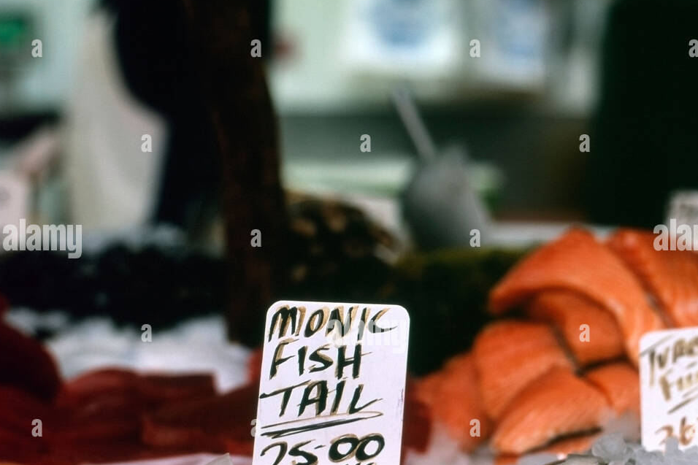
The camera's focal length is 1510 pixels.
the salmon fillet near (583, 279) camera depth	1.37 metres
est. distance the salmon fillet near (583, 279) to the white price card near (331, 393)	0.38 metres
